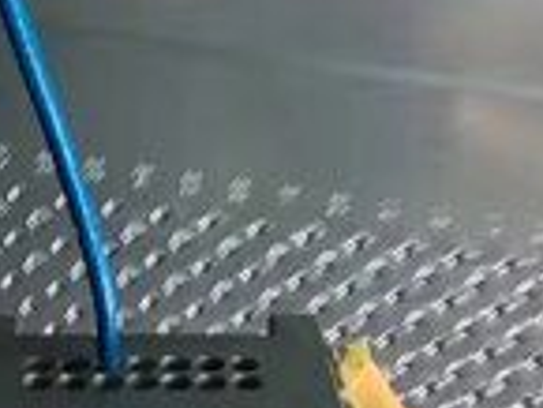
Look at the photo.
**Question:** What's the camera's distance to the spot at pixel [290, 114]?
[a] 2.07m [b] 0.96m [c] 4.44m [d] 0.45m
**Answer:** d

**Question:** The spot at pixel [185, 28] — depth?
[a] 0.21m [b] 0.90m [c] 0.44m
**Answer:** c

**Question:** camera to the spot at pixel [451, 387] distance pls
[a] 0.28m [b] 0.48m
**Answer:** b

